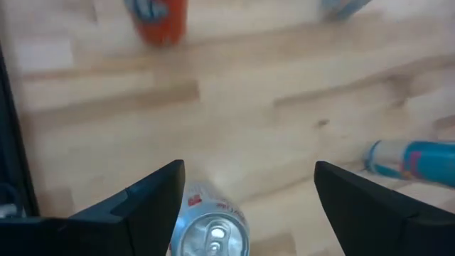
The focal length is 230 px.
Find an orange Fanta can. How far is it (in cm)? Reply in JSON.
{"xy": [158, 15], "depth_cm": 21.8}
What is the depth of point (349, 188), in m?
0.081
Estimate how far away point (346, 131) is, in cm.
33.7
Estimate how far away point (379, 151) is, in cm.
32.1
